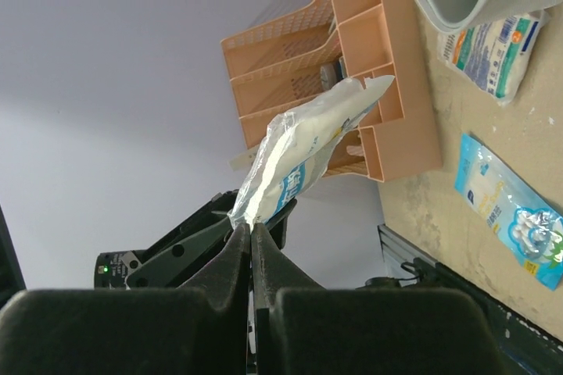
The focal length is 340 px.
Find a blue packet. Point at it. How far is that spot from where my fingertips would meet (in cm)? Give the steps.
Where the fingertips would meet: pixel (251, 227), depth ~ 15.0 cm
Blue packet: pixel (539, 236), depth ~ 32.2 cm
Forward = object depth - fingertip depth = 32.2 - 15.0 = 17.2 cm
Right of the fingertips ~ 27.5 cm
Down from the fingertips ~ 2.6 cm
Straight-line distance = sqrt(forward**2 + right**2 + down**2) = sqrt(17.2**2 + 27.5**2 + 2.6**2) = 32.5 cm
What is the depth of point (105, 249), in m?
0.843
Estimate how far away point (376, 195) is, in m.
0.836
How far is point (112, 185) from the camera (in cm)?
82.0
